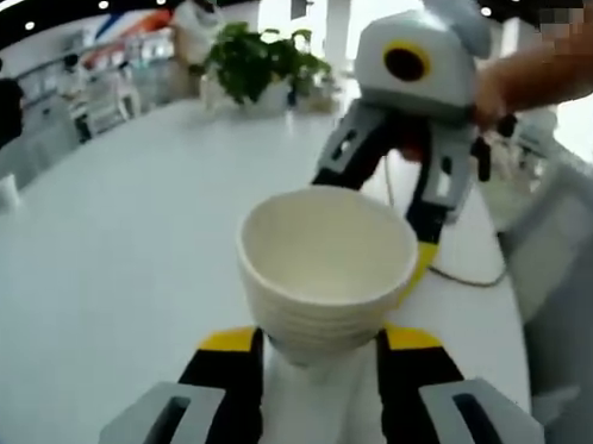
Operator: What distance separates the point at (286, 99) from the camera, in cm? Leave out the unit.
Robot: 72.2
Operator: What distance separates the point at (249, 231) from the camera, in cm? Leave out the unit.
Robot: 10.6
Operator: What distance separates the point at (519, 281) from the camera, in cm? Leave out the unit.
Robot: 23.0
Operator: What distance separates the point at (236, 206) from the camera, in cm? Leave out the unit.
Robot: 34.0
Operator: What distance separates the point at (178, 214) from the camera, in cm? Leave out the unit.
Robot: 32.6
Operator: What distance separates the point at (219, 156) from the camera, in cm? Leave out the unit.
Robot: 47.4
